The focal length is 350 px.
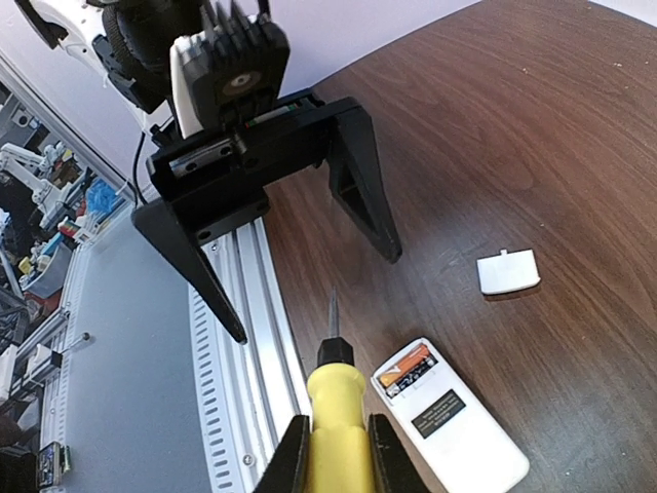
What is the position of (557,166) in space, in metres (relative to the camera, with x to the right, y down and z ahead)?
(0.222, -0.077, 0.290)

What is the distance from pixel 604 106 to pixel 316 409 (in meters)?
0.432

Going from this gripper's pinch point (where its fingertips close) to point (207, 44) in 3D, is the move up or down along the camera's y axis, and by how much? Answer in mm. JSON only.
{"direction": "up", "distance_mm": 114}

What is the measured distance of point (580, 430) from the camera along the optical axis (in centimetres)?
17.2

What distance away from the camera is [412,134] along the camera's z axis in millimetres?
407

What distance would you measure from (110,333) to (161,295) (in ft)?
0.430

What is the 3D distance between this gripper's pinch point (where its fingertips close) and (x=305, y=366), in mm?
216

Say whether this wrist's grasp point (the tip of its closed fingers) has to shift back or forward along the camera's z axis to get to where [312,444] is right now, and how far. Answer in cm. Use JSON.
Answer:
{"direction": "back", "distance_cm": 1.8}

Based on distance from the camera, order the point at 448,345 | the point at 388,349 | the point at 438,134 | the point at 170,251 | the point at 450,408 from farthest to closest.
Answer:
the point at 438,134
the point at 388,349
the point at 448,345
the point at 450,408
the point at 170,251

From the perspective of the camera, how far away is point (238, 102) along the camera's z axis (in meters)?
0.125

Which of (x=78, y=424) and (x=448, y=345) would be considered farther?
(x=78, y=424)

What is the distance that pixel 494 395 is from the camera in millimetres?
216

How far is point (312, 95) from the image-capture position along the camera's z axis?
0.181 meters

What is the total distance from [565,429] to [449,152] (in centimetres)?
29.5

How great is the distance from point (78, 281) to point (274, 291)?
567mm

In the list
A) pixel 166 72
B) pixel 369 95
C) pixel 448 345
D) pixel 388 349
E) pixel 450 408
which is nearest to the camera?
pixel 166 72

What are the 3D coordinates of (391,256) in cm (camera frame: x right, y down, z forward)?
(3.1, 0.6, 18.4)

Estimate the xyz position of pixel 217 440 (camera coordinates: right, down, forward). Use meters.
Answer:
(-0.112, 0.189, 0.288)

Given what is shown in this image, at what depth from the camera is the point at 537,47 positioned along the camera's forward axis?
0.399 metres

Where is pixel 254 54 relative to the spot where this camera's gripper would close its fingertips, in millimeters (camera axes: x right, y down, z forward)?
(-26, -113, 3)

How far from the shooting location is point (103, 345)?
1.494 feet

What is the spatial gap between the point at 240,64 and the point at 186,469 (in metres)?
0.360

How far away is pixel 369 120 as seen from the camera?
6.97 inches

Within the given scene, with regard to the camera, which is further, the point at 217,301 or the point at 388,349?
the point at 388,349

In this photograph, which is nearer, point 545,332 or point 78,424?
point 545,332

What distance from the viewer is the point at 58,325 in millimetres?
559

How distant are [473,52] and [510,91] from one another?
0.428 ft
